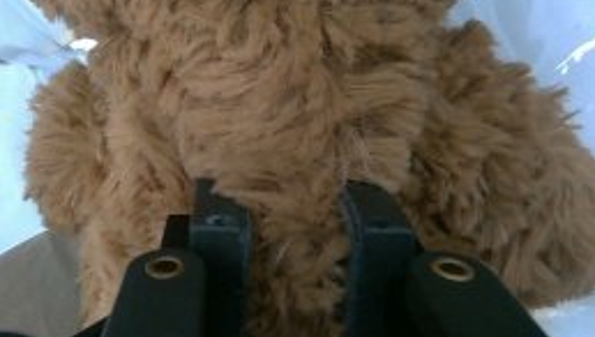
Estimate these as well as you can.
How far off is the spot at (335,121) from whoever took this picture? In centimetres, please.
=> Around 10.4 cm.
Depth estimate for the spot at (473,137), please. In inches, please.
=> Somewhere near 4.9 in.
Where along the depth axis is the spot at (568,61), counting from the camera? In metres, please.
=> The camera is 0.272 m from the spot at (568,61).
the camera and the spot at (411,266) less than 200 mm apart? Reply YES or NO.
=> YES
